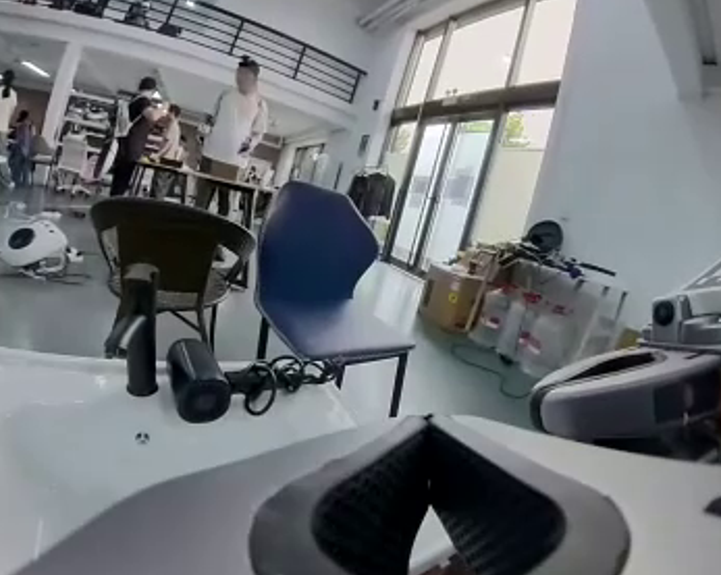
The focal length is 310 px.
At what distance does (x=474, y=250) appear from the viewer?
105.00 inches

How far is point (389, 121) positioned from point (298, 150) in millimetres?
2596

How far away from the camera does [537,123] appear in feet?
9.230

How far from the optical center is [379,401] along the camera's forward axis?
4.406ft

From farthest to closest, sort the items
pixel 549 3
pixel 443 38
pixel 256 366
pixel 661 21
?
pixel 443 38
pixel 549 3
pixel 661 21
pixel 256 366

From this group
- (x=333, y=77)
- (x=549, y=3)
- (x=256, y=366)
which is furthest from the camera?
(x=333, y=77)

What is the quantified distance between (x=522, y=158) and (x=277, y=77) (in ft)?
14.806

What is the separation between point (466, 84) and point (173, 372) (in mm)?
4820

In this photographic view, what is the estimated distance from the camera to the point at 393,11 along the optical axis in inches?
174.67

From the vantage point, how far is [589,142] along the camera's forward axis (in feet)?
6.725

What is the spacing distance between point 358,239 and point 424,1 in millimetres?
5572

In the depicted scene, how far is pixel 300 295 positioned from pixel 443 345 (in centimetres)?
140.4

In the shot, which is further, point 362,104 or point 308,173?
point 308,173

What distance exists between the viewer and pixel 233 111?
7.860 ft

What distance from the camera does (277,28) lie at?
15.216 ft

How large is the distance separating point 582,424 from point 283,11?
6.906 metres

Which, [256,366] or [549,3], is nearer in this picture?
[256,366]

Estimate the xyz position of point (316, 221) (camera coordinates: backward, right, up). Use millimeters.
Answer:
(-1067, -153, 226)

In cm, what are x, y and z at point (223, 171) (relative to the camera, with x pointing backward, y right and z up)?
(-208.2, -98.5, 79.2)

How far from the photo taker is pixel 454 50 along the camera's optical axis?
400.5cm

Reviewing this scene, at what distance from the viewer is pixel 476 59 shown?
3.583m

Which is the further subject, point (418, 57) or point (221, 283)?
point (418, 57)

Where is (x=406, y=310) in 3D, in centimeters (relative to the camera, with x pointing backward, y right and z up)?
(-280.8, 40.6, -21.1)
